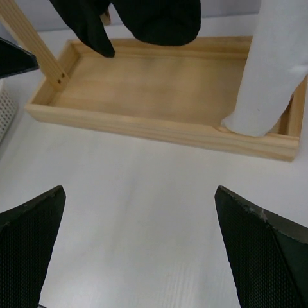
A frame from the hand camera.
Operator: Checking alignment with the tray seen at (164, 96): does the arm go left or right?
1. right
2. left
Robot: 1
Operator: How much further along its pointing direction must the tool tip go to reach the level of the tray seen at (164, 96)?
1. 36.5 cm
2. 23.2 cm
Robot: 1
